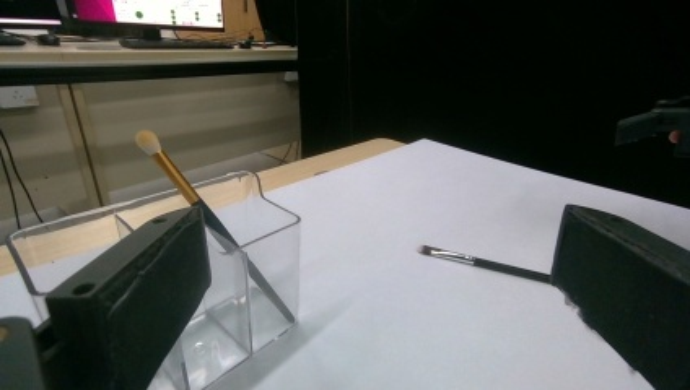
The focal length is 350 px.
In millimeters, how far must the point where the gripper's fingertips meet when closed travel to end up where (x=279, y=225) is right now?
128

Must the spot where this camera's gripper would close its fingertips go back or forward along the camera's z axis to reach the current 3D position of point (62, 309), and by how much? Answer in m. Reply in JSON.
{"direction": "back", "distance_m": 0.062}

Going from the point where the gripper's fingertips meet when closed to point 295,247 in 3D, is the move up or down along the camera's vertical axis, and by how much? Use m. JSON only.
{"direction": "down", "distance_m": 0.026}

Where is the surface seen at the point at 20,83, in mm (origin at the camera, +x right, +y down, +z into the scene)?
(-711, -243, 766)

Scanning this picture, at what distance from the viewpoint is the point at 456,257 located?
0.337m

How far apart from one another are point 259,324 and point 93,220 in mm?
109

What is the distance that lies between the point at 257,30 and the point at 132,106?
106.0 cm

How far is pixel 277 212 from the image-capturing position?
229 mm

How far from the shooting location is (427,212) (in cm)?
42.4

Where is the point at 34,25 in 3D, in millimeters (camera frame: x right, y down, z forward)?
(-1125, -614, 1272)

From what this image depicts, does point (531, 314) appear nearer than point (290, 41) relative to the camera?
Yes

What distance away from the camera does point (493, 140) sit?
123.4cm

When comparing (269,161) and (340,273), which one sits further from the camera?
(269,161)

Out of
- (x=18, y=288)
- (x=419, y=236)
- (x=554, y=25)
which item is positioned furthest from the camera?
(x=554, y=25)

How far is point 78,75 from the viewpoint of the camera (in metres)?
0.838

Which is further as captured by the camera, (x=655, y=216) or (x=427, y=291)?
(x=655, y=216)

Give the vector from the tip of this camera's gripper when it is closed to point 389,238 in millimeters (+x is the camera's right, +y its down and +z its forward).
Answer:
(36, 38, 253)

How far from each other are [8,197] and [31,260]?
129.9 cm

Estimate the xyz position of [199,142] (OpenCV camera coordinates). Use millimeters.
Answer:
(-657, -236, 1578)

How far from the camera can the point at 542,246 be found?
372mm

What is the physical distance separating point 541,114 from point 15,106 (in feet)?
5.203

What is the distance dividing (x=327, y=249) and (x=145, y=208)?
0.177 m

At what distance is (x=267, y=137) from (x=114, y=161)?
2.429 feet

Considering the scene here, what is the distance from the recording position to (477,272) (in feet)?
1.065

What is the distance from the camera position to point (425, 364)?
0.229 metres

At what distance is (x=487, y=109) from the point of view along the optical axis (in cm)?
122.3

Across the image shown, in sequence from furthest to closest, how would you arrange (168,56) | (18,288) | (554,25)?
(168,56) → (554,25) → (18,288)
